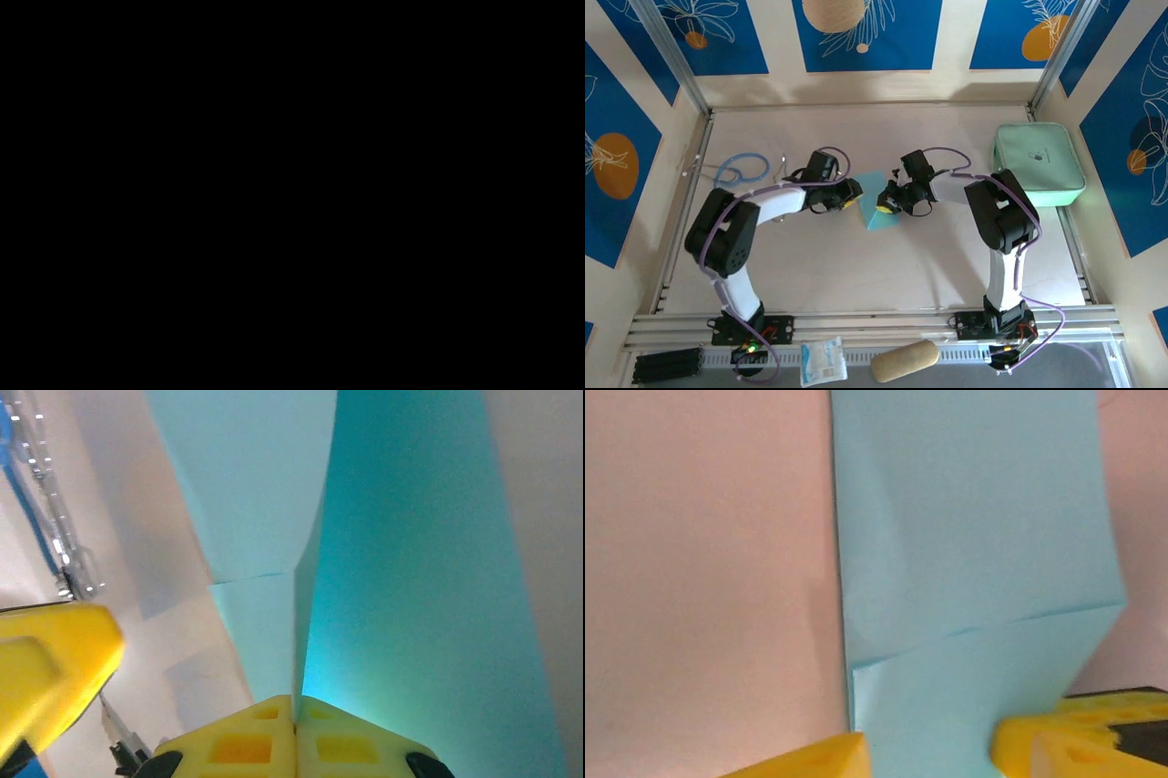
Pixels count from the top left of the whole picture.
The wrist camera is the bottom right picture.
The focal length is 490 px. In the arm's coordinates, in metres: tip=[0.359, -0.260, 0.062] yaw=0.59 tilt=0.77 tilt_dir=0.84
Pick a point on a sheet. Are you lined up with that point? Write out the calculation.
Sheet: pixel (965, 491)
Where the gripper would land if lowered vertically: (828, 678)
Gap right in the picture ≈ 0.048 m
Gap up in the picture ≈ 0.043 m
Picture right, in the arm's axes = (cos(yaw), sin(yaw)) = (cos(0.59), sin(0.59)) = (0.831, 0.556)
Picture up, in the arm's axes = (-sin(yaw), cos(yaw)) = (-0.556, 0.831)
Move = gap right × picture right + gap up × picture up = 0.048 × (0.831, 0.556) + 0.043 × (-0.556, 0.831) = (0.016, 0.062) m
Goal = tip + move = (0.359, -0.260) + (0.016, 0.062) = (0.375, -0.198) m
Distance to move = √(0.016² + 0.062²) = 0.064 m
Lined up (within 0.02 m)? 0.064 ≥ 0.02, so no
